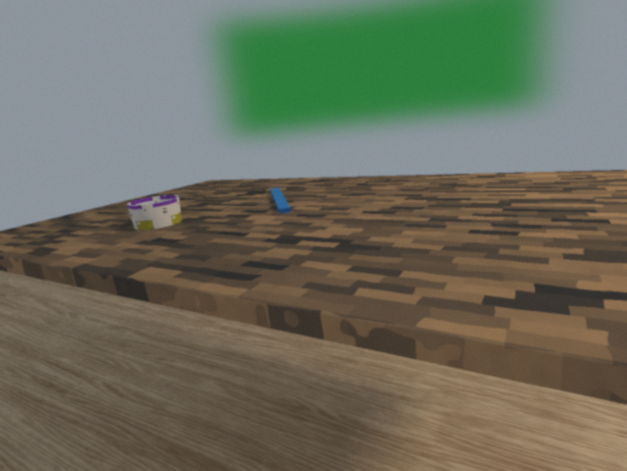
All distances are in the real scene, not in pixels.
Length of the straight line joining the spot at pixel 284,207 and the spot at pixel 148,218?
roughly 256 millimetres
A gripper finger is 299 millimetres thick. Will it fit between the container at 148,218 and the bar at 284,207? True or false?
false
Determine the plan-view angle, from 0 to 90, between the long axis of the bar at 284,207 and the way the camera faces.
roughly 8 degrees
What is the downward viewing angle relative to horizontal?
roughly 16 degrees
